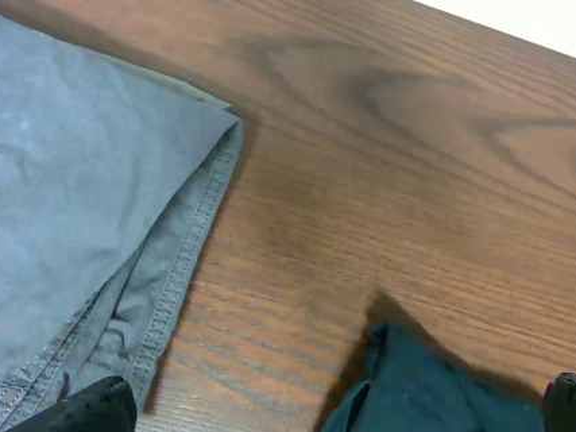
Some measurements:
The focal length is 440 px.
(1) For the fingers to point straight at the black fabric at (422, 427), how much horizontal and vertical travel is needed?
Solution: 5.7 cm right and 17.3 cm down
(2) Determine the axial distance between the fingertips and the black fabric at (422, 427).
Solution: roughly 14.3 cm
